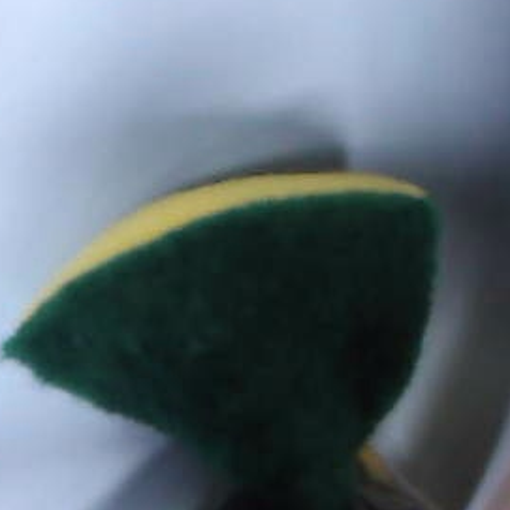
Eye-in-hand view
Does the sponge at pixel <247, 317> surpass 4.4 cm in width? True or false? True
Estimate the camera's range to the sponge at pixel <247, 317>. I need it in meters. 0.134 m
